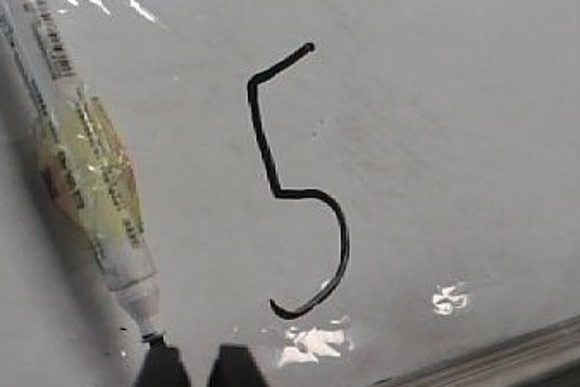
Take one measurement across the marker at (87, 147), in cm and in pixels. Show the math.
Real size ≈ 2.4 cm
Edges: (41, 171), (115, 134)
Size in pixels = √((115 − 41)² + (171 − 134)²) = 83 px
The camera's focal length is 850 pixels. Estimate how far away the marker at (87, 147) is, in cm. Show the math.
Depth = focal length × real size ÷ size in pixels = 850 × 2.4 ÷ 83 = 24.6 cm
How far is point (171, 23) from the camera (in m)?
0.295
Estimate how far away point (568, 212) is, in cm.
37.6
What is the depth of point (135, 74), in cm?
28.3
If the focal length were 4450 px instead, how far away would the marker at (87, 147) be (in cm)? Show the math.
Depth = focal length × real size ÷ size in pixels = 4450 × 2.4 ÷ 83 = 128.7 cm
